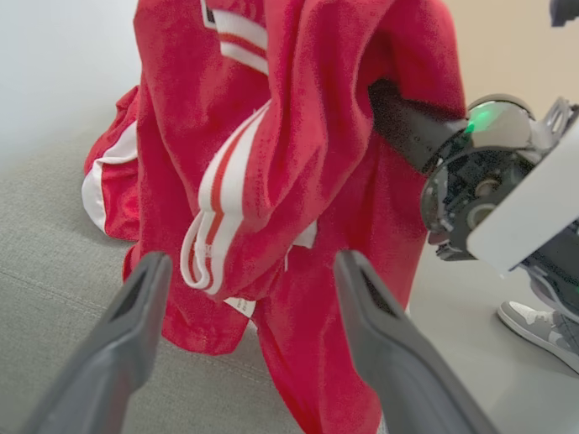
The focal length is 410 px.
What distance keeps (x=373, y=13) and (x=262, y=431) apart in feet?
1.064

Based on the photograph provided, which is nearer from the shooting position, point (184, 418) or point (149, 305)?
point (149, 305)

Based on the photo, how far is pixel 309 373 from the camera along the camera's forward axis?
0.243 meters

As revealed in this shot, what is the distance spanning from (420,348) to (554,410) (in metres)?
1.007

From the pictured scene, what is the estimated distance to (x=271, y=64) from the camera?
0.453ft

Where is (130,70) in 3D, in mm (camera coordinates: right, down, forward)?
(-422, -394, 1065)

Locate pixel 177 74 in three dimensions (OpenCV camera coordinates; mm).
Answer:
(-49, -63, 177)

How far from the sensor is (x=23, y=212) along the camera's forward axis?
0.405m

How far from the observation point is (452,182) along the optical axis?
173 millimetres

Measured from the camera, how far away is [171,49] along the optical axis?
174 millimetres

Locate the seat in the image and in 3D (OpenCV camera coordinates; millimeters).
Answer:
(23, 263), at (-254, 44, 366)

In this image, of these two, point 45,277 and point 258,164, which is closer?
point 258,164

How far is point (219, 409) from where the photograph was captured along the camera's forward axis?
0.339m

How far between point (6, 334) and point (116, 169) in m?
0.188

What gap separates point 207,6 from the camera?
0.152 meters

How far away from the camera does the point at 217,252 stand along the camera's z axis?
0.167 meters

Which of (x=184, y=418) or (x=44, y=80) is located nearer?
(x=184, y=418)

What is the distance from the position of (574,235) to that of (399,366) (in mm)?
124
